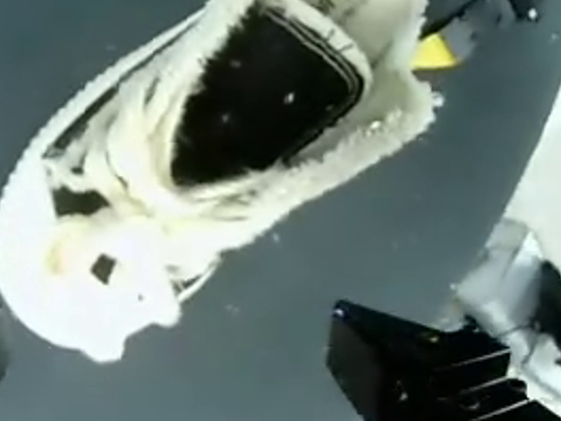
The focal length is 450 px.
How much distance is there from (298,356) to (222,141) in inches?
6.02

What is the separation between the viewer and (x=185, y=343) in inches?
9.00

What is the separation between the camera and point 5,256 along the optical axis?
6.19 inches

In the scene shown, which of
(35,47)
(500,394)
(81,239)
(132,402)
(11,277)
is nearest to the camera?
(500,394)

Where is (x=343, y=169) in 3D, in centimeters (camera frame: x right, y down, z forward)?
(2.0, -1.2, 13.9)

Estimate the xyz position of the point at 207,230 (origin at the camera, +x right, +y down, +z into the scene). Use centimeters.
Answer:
(-2.3, 0.6, 14.0)

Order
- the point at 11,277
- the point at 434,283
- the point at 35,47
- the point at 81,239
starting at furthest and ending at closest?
the point at 434,283, the point at 35,47, the point at 11,277, the point at 81,239

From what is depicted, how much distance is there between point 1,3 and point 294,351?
9.80 inches

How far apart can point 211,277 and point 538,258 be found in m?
0.99

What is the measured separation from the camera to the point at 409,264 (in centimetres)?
27.5

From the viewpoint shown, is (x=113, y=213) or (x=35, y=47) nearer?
(x=113, y=213)

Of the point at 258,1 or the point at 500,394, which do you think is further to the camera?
the point at 258,1

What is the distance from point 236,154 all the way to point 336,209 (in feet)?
0.37

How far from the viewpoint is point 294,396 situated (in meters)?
0.26

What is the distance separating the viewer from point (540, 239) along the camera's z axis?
4.767ft

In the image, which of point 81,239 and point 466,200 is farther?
point 466,200

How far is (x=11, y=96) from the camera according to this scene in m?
0.18

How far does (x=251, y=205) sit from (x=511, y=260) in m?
0.96

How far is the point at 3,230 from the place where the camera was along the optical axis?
0.520ft

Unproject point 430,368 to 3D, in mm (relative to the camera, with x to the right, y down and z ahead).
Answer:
(30, 30, 80)

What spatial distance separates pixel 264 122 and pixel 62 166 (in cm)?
7.4

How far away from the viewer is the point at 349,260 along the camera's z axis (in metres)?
0.26

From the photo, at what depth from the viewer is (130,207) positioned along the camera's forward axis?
0.14 m
